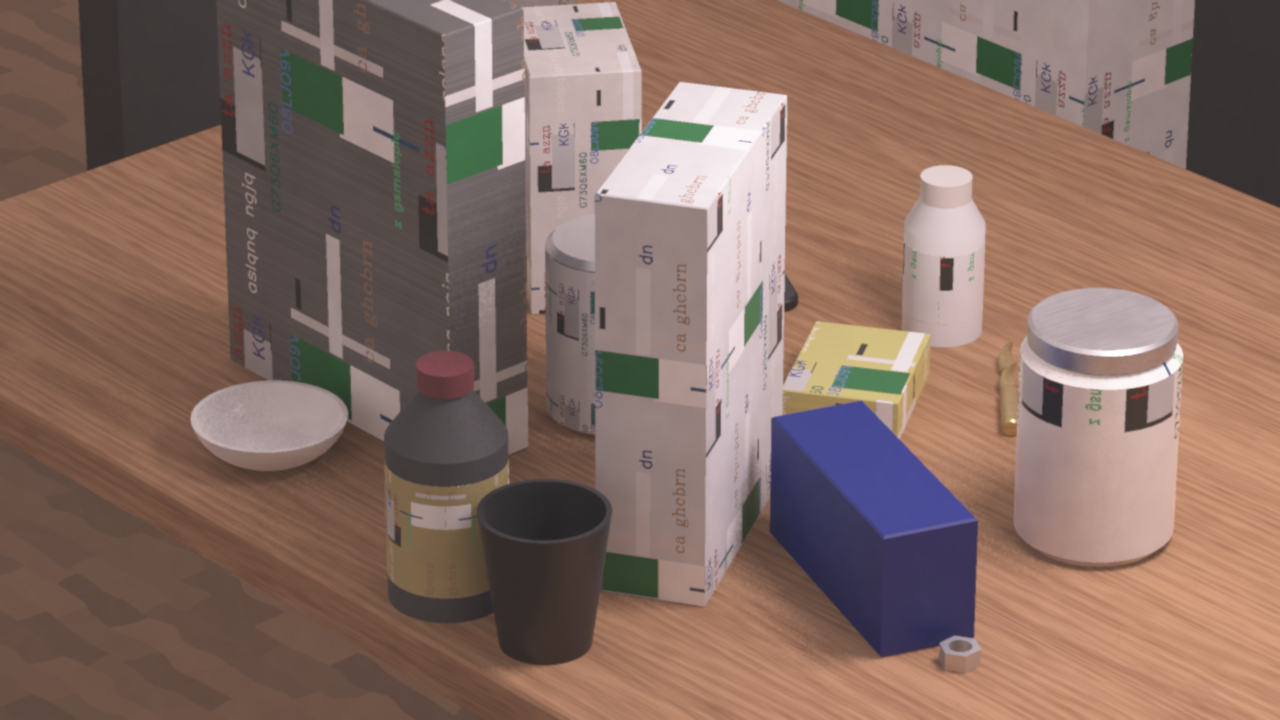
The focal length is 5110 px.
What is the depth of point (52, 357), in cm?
296.9
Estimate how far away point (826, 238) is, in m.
3.114
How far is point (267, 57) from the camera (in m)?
2.843
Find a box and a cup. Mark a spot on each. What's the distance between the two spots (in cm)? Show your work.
Box: pixel (689, 338), depth: about 263.7 cm
Cup: pixel (544, 566), depth: about 261.5 cm
Gap across the image: about 13.9 cm
Depth gap = 263.7 - 261.5 = 2.2 cm
Straight-line distance = sqrt(gap across the image^2 + depth gap^2) = sqrt(13.9^2 + 2.2^2) = 14.1 cm
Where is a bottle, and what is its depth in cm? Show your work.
Location: (944, 260)
Opposite edges: (941, 346), (946, 165)
Span in pixels = sqrt((946 - 941)^2 + (346 - 165)^2) = 181 px
Physical span: about 10.6 cm
Depth = focal length * physical span / span in pixels = 5110 * 10.6 / 181 = 299.3 cm
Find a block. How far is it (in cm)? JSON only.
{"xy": [873, 528], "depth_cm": 263.6}
